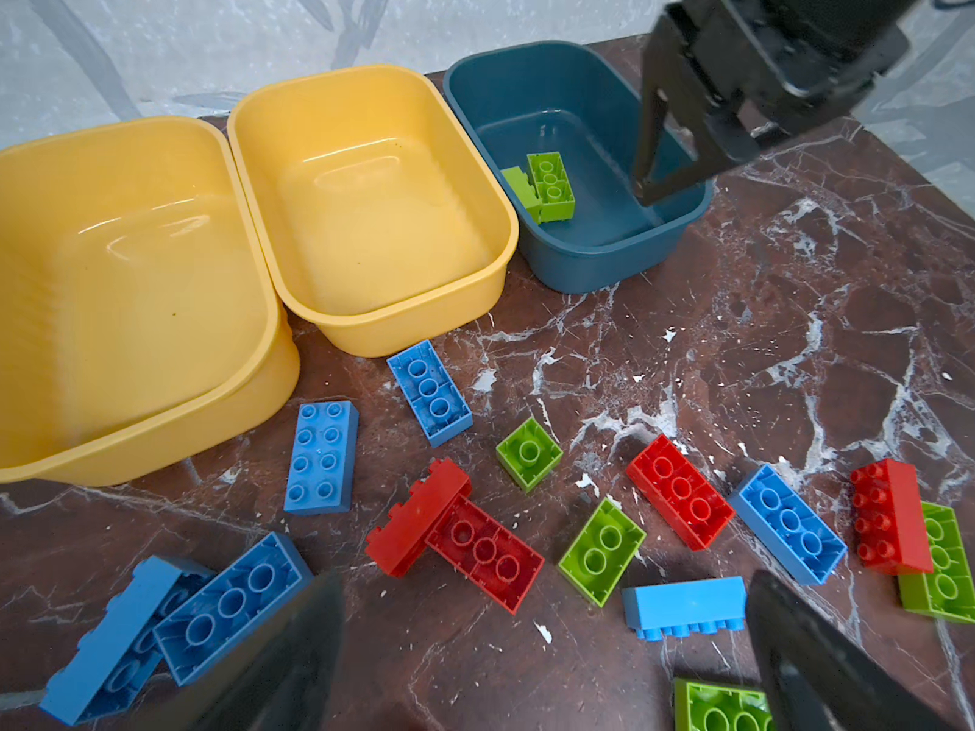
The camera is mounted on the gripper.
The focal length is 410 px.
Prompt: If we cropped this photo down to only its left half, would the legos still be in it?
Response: No

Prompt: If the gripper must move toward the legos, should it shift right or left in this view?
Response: Right

